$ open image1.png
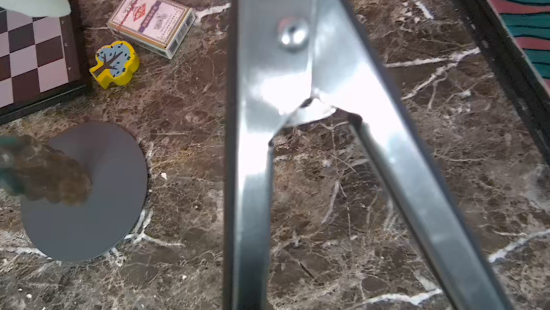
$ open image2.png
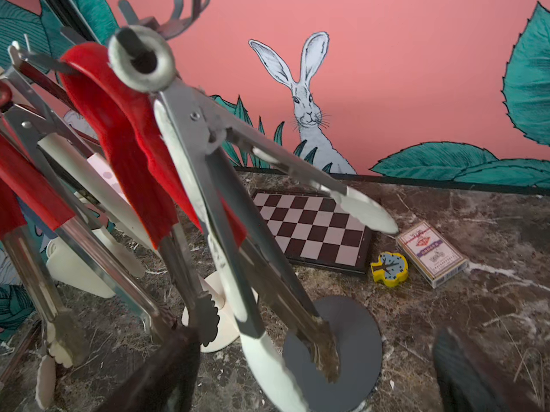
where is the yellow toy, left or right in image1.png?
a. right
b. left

b

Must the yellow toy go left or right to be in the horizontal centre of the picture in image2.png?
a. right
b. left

b

